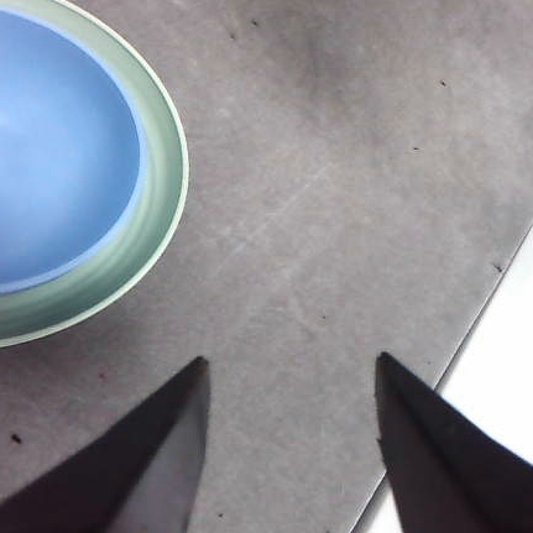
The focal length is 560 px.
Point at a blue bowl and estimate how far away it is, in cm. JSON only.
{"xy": [17, 136], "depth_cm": 28.6}
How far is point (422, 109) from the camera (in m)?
0.446
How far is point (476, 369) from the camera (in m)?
0.369
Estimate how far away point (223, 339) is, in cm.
30.5
